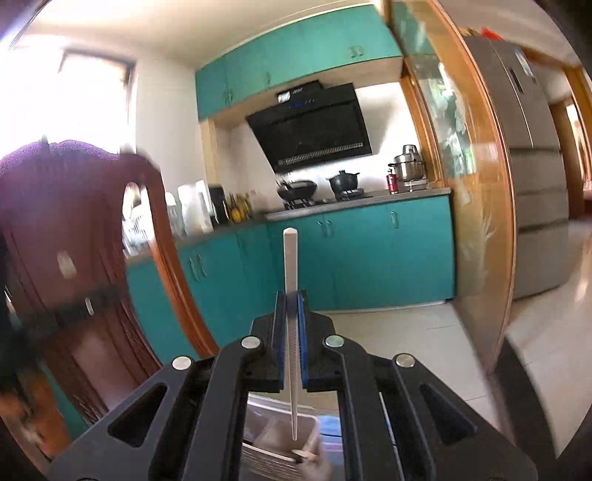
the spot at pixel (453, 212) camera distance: 47.0 inches
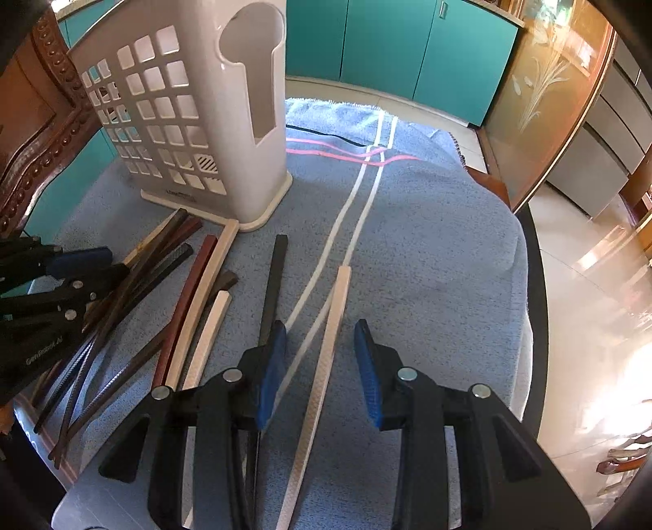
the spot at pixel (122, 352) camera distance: 4.5 inches
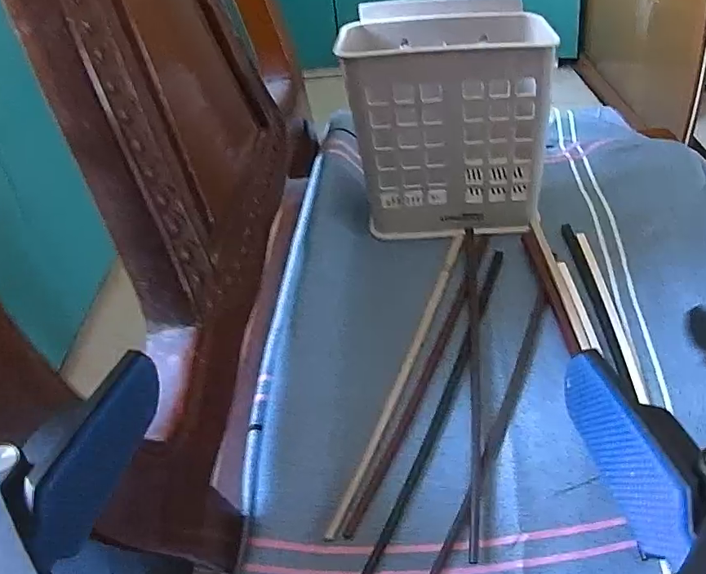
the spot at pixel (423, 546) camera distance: 8.9 inches
